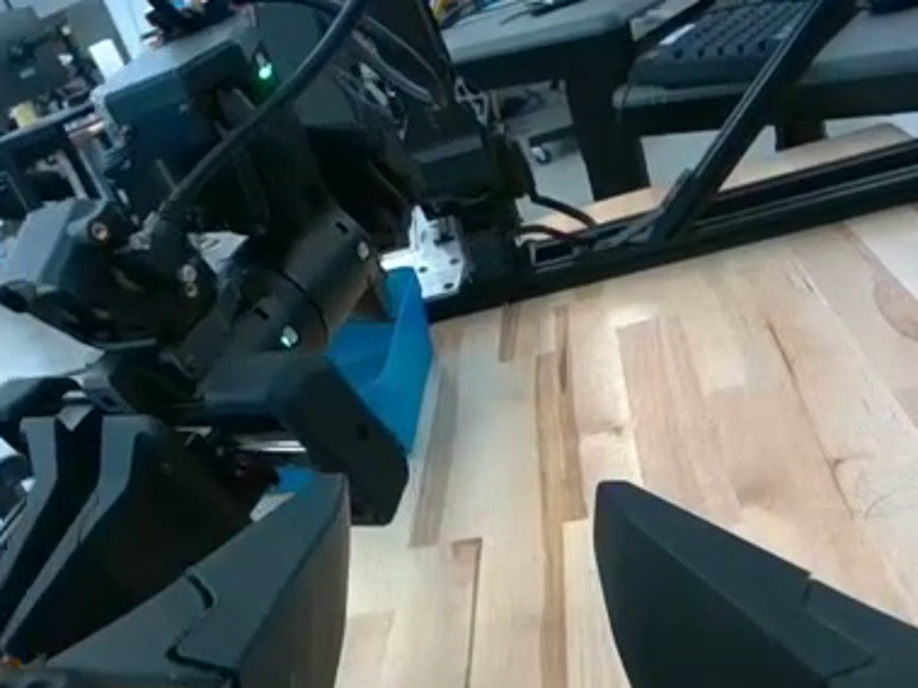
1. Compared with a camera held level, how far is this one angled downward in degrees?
26
